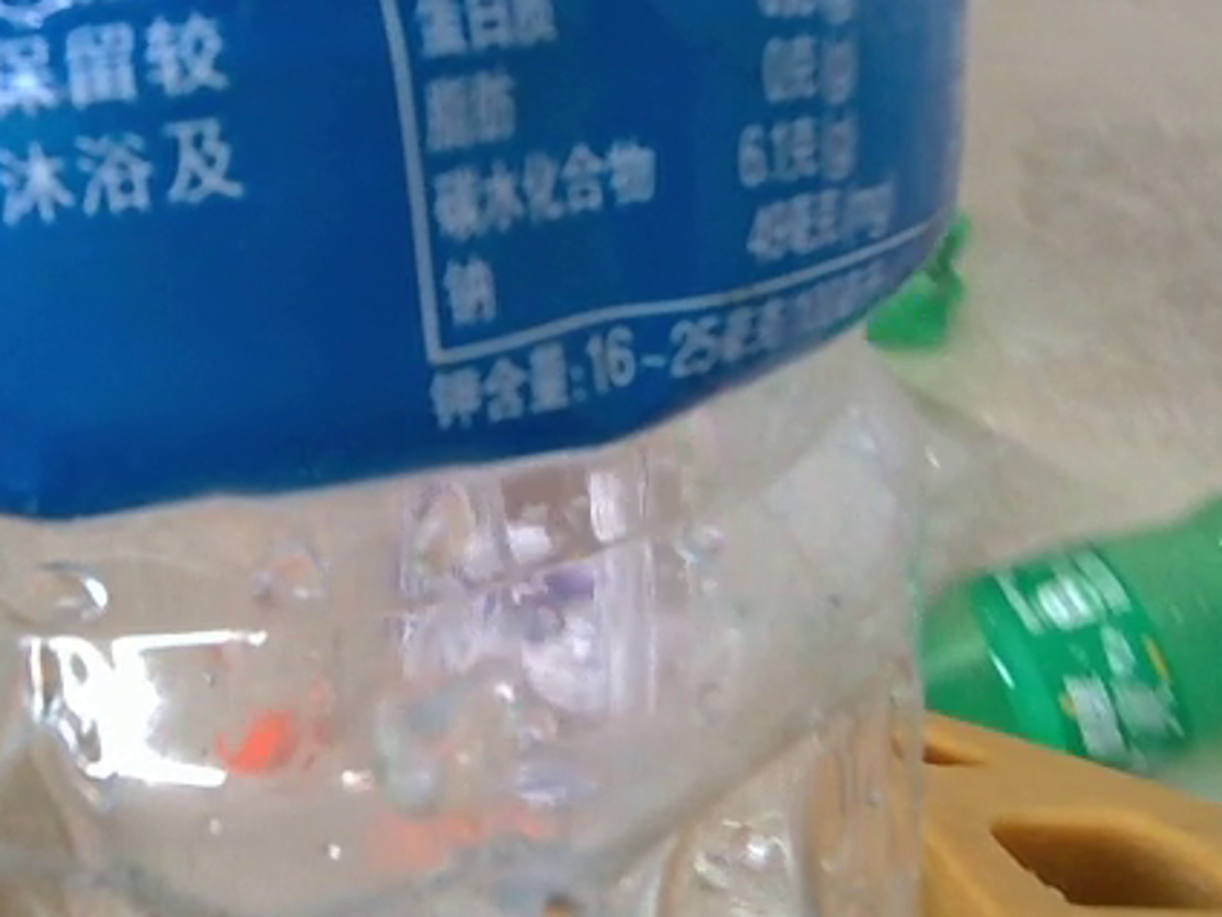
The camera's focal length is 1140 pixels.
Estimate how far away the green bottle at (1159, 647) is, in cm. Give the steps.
True span ≈ 5.5 cm
Edge pixels: (1124, 535), (1190, 744)
Span in pixels = √((1190 − 1124)² + (744 − 535)²) = 219 px
Depth = focal length × true span ÷ span in pixels = 1140 × 5.5 ÷ 219 = 28.6 cm
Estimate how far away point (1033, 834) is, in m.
0.07
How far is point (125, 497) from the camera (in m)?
0.05
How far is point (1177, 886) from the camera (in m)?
0.07
